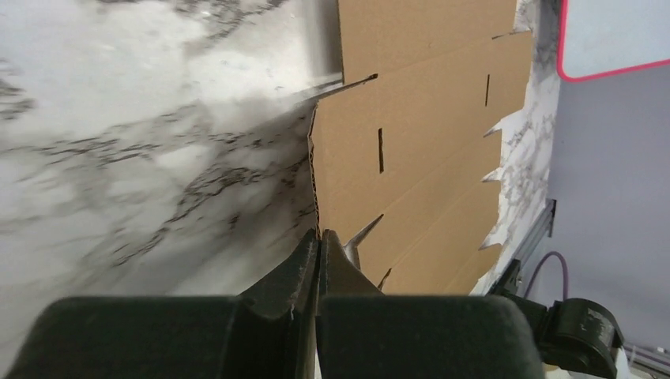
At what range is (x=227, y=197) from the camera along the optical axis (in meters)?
0.147

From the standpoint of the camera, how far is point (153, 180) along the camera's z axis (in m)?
0.123

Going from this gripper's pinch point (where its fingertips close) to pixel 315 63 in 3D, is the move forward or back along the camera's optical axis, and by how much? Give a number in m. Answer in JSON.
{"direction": "forward", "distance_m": 0.020}

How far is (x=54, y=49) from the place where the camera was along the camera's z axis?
9.7cm

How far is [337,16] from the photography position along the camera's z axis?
0.172 m

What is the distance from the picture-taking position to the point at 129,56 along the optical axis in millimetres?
111

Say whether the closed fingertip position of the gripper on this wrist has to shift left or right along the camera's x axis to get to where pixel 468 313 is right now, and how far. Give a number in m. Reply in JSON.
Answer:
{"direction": "right", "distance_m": 0.020}

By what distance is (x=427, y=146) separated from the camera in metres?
0.259

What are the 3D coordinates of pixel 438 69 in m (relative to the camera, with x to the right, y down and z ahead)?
(0.072, -0.090, 0.247)

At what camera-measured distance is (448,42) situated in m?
0.251

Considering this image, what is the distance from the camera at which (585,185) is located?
2.099ft

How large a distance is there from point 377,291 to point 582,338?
1.495ft

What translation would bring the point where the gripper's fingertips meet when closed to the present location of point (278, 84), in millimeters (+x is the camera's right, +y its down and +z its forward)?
(-20, -69, 7)

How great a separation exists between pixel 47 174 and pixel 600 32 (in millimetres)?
535

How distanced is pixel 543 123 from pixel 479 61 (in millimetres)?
311

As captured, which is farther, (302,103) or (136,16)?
(302,103)

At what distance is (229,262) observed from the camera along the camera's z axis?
153mm

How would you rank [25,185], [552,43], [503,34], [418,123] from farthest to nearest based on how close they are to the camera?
[552,43] > [503,34] > [418,123] > [25,185]

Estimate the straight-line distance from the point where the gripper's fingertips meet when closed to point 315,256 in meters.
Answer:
0.038

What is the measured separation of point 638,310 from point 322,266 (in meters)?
0.868

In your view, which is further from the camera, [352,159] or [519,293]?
[519,293]

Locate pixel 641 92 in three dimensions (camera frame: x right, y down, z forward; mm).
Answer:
(477, -158, 532)

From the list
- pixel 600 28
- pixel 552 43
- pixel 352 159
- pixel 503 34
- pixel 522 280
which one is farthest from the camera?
pixel 522 280

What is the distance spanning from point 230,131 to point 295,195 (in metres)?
0.048

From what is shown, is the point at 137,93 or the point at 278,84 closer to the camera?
the point at 137,93

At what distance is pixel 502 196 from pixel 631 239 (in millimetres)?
393

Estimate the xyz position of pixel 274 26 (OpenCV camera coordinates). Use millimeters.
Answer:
(-28, -73, 148)
